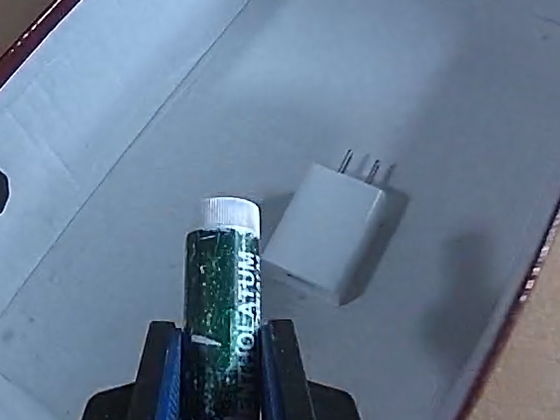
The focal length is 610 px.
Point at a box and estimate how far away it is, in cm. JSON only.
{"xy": [448, 155], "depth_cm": 26.6}
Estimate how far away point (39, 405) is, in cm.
24.7
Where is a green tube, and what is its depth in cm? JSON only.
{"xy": [222, 337], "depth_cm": 11.3}
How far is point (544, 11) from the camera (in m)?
0.287
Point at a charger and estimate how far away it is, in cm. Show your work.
Location: (336, 243)
Opposite edges: (293, 197), (372, 241)
Size in pixels = sqrt((372 - 293)^2 + (241 - 197)^2) = 90 px
Real size: about 3.6 cm
Distance = focal length * real size / size in pixels = 610 * 3.6 / 90 = 24.4 cm
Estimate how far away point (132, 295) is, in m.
0.264
